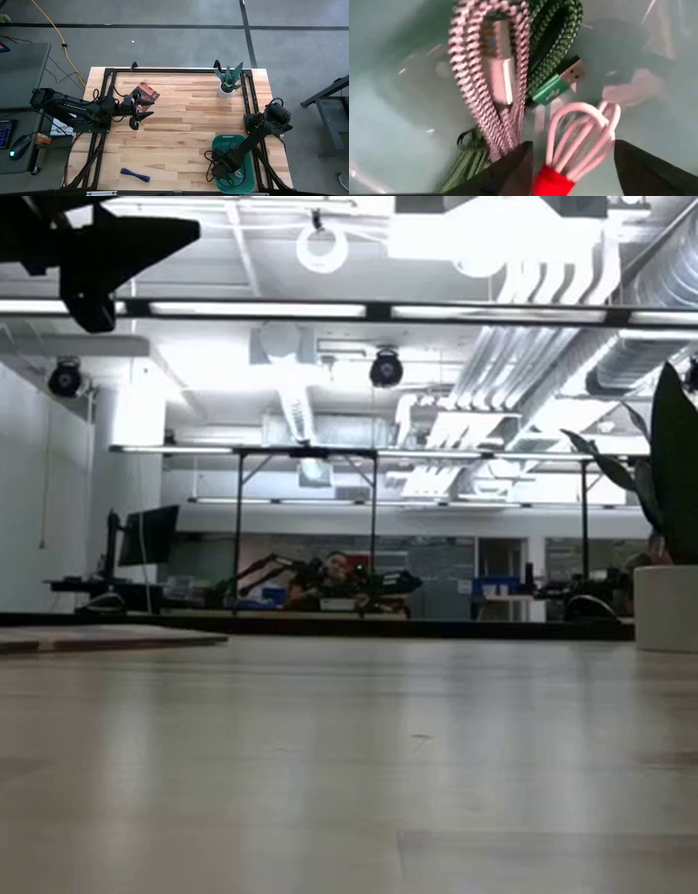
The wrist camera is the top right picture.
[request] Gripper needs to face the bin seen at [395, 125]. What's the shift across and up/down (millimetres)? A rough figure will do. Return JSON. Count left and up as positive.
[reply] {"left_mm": 102, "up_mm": 6}
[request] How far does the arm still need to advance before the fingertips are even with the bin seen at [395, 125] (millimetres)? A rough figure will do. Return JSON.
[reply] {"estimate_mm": 14}
